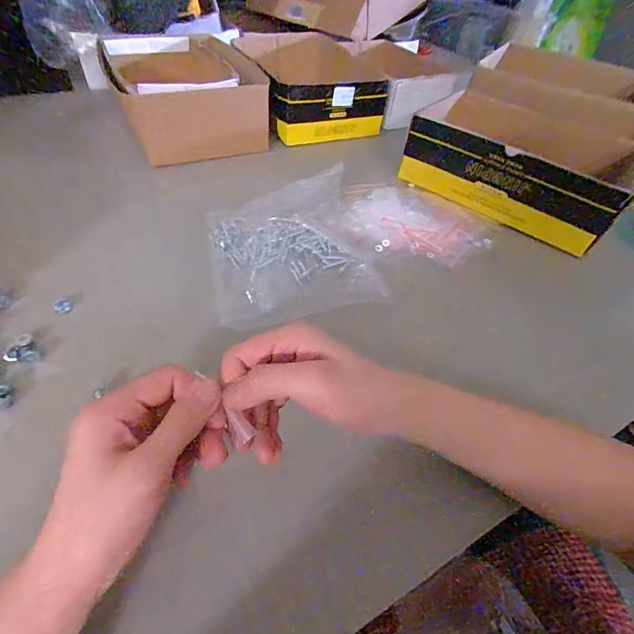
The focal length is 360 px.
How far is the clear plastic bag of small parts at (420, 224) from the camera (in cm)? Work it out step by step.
Edge pixels: (343, 211), (493, 237)
Actual span ≈ 22.0 cm
Span in the image = √((493 − 343)² + (237 − 211)²) = 152 px
Distance from the camera = focal length × actual span ÷ span in the image = 360 × 22.0 ÷ 152 = 52.1 cm
